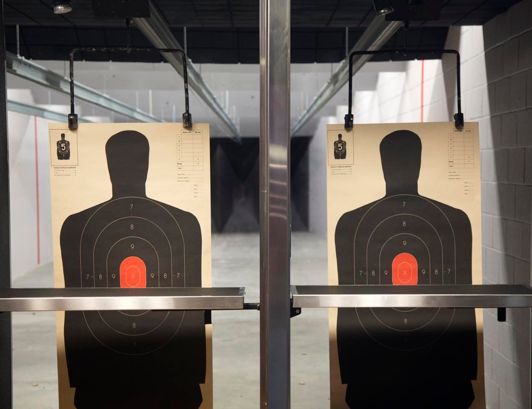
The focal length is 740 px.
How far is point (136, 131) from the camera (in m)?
2.83
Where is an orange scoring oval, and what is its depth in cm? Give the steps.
Position in the image: (404, 269)
Endpoints: (404, 253), (404, 284)
Size in the image = 284 - 253 = 31 px
Actual size ~ 12.6 cm
Distance = focal length * actual size / size in the image = 740 * 12.6 / 31 = 300.8 cm
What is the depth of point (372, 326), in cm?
292.5
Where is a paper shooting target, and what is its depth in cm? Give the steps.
Position in the image: (404, 260)
Endpoints: (393, 132), (411, 406)
Size in the image = sqrt((411 - 393)**2 + (406 - 132)**2) = 275 px
Actual size ~ 108.1 cm
Distance = focal length * actual size / size in the image = 740 * 108.1 / 275 = 290.9 cm
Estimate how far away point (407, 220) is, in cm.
288.4
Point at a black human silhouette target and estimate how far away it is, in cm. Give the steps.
Position in the image: (133, 264)
Endpoints: (124, 133), (139, 407)
Size in the image = sqrt((139 - 124)**2 + (407 - 133)**2) = 274 px
Actual size ~ 107.0 cm
Distance = focal length * actual size / size in the image = 740 * 107.0 / 274 = 289.0 cm
